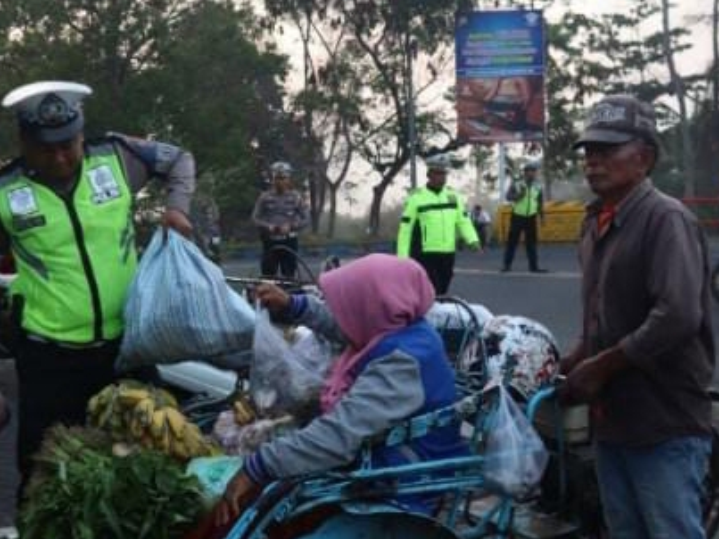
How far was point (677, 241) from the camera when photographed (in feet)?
9.83

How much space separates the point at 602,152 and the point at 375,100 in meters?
30.0

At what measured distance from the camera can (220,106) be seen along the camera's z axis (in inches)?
1282

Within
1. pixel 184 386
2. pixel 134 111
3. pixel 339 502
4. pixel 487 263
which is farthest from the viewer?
pixel 134 111

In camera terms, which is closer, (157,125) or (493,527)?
(493,527)

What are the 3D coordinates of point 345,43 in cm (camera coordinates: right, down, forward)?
(-40, -636, 3220)

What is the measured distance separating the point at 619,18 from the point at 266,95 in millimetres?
11481

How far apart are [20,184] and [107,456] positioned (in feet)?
3.62

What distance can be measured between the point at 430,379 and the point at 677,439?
667mm

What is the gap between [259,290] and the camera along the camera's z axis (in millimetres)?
3745

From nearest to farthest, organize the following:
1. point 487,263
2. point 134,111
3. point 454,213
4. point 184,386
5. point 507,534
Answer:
point 507,534, point 184,386, point 454,213, point 487,263, point 134,111

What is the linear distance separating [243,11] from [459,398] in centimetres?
2921

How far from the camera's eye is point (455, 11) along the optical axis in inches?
1153

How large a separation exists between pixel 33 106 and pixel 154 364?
95 centimetres

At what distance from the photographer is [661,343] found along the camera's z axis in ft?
9.66

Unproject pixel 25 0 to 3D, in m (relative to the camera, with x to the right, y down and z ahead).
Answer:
(-9.03, -7.28, 30.44)

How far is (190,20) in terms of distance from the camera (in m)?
31.8

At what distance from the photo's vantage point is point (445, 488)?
10.5 feet

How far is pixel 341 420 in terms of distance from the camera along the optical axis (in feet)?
9.91

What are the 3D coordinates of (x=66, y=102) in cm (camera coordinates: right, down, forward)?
(-95, -54, 366)

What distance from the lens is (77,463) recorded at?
9.96ft

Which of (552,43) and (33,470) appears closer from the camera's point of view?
(33,470)
